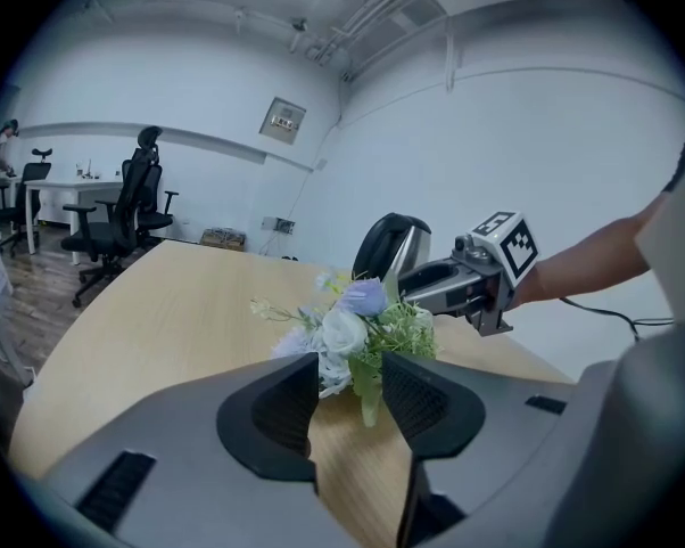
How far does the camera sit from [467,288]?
0.163 metres

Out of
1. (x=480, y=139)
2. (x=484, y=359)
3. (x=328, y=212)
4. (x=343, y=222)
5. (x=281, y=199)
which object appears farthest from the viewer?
(x=281, y=199)

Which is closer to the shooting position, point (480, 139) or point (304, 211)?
point (480, 139)

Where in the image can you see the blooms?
[352, 329]

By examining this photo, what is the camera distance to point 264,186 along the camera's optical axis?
6.499 feet

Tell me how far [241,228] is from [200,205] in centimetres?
60.5

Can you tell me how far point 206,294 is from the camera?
0.255 metres

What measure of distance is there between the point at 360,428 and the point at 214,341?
19.7 cm

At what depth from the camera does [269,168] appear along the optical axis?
1907 millimetres

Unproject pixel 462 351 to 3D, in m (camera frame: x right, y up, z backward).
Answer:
(0.292, -0.190, -0.347)

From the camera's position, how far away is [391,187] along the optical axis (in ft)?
3.448

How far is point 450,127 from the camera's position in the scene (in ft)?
2.310

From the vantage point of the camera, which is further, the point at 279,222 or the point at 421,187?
the point at 279,222

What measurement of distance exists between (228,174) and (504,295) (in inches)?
101.66

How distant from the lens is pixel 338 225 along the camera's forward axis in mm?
1548

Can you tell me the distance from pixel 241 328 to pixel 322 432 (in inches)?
6.72

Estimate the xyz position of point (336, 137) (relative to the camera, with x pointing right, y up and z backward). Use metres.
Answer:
(-0.097, 1.793, -1.925)

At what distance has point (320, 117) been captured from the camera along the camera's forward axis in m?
1.841
